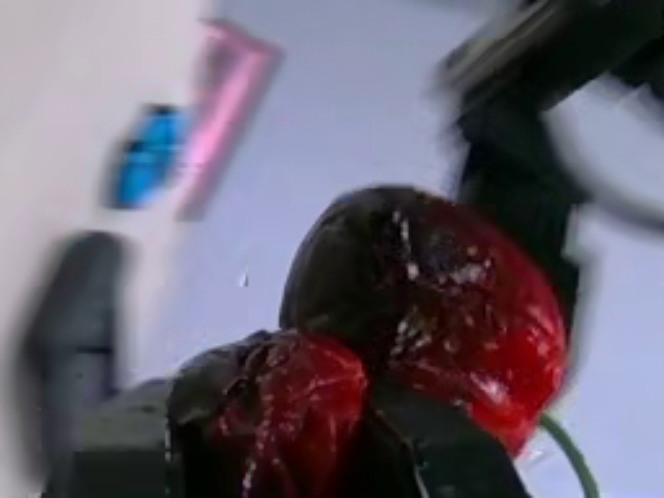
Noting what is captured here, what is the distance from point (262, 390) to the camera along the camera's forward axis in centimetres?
8.3

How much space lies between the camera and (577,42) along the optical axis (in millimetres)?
168

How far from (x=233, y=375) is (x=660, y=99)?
0.11 m

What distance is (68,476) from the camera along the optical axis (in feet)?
0.24

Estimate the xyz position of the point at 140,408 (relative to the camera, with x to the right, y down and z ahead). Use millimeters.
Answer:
(-17, 14, 86)

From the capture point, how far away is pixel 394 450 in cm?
8.1

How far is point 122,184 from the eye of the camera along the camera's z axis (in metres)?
0.61

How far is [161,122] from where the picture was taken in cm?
65.4

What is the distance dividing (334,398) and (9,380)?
0.48 m

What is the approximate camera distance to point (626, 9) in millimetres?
163

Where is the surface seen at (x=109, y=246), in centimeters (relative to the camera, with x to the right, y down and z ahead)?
(-12.4, -0.2, 55.3)

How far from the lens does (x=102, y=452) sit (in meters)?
0.07

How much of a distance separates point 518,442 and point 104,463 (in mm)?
45

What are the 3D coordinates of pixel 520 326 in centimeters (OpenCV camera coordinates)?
(1.8, 0.8, 10.1)

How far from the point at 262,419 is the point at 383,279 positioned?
26mm

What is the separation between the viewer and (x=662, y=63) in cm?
16.9
